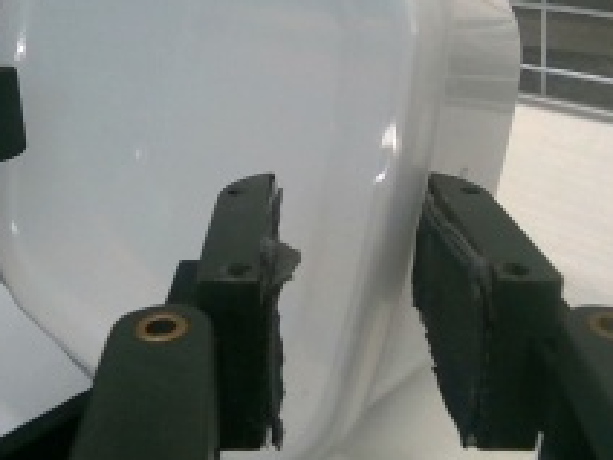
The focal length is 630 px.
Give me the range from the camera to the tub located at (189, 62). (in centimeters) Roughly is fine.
14 centimeters.
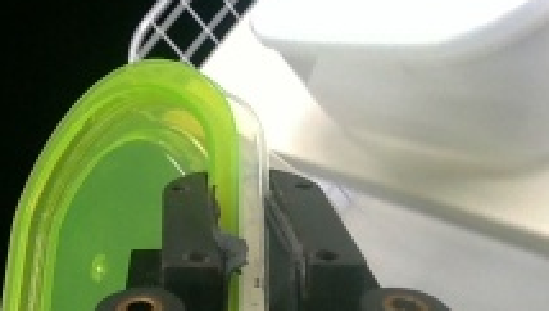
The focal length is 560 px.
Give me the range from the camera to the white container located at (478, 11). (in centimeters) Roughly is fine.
15 centimeters.
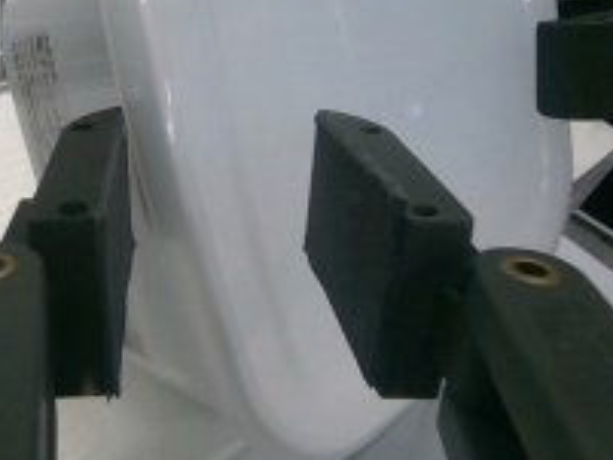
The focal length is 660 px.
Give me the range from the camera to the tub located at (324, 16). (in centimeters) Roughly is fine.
14 centimeters.
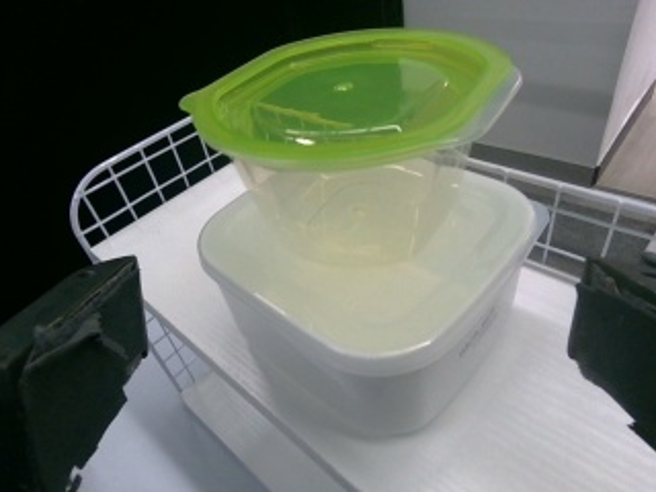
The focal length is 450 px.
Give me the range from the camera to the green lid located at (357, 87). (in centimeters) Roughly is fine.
19 centimeters.
